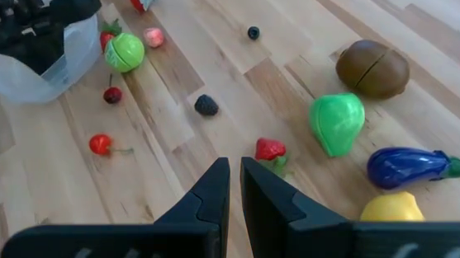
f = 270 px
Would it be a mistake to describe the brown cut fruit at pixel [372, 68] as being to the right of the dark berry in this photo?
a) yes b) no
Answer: b)
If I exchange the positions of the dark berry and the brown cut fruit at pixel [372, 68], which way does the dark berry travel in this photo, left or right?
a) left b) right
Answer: b)
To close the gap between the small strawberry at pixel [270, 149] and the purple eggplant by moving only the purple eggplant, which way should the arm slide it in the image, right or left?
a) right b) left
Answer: b)
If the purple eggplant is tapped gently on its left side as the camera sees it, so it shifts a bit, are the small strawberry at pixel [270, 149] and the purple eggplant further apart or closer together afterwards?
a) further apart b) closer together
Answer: a)
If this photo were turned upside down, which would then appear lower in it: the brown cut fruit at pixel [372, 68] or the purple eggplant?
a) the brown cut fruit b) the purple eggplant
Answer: a)
